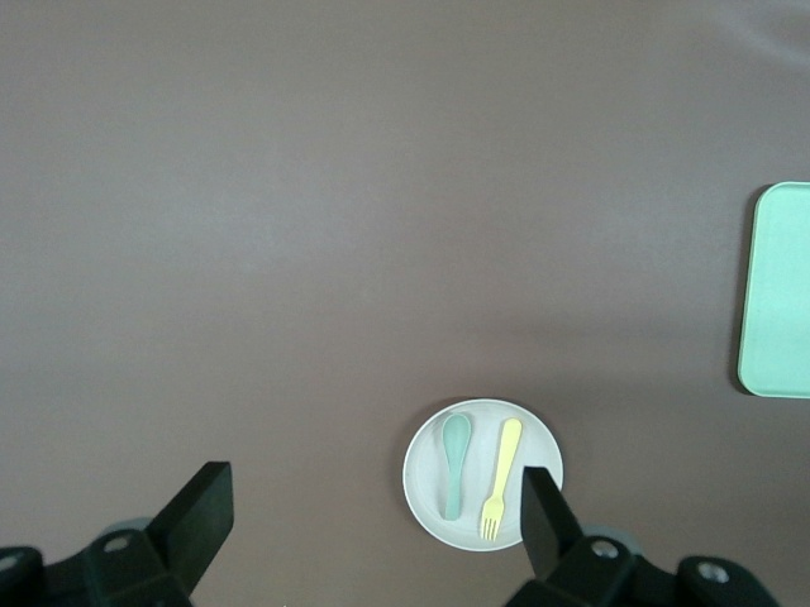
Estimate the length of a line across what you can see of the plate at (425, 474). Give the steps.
Actual size ≈ 19.7 cm
Edge pixels: (432, 533), (526, 411)
Apparent size = √((526 − 432)² + (533 − 411)²) = 154 px
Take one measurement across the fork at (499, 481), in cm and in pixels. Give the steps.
Actual size ≈ 16.4 cm
Edge pixels: (486, 539), (515, 419)
Apparent size = √((515 − 486)² + (539 − 419)²) = 123 px
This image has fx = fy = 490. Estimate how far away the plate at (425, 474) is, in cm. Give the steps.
Depth = focal length × actual size / apparent size = 490 × 19.7 / 154 = 62.7 cm
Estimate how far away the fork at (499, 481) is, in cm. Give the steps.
Depth = focal length × actual size / apparent size = 490 × 16.4 / 123 = 65.3 cm
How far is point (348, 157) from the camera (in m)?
0.596
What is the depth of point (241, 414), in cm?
62.5
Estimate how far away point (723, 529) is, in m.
0.634
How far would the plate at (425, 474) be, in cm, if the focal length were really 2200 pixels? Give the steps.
Depth = focal length × actual size / apparent size = 2200 × 19.7 / 154 = 281.4 cm
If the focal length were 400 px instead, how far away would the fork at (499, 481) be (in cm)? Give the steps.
Depth = focal length × actual size / apparent size = 400 × 16.4 / 123 = 53.3 cm
